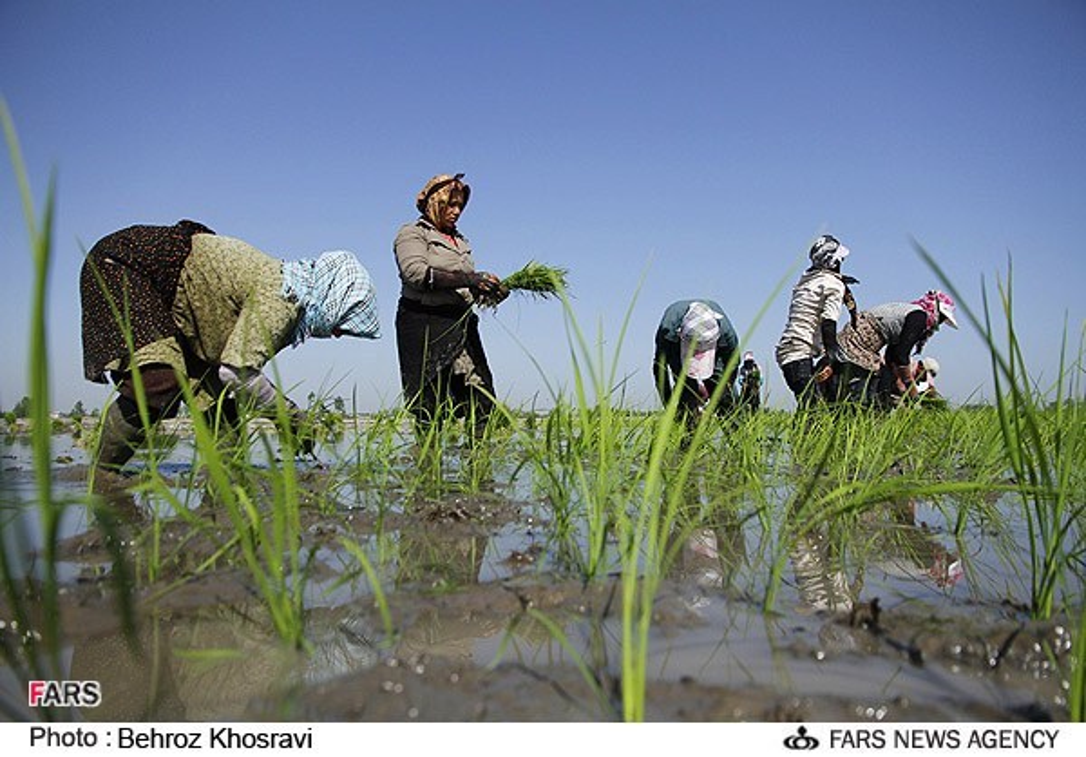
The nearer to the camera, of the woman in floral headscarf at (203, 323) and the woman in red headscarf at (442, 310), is the woman in floral headscarf.
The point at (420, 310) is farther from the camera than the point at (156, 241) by 0.8 m.
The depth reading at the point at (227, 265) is 3.8 m.
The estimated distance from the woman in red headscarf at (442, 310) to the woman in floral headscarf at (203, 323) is 1.1 m.
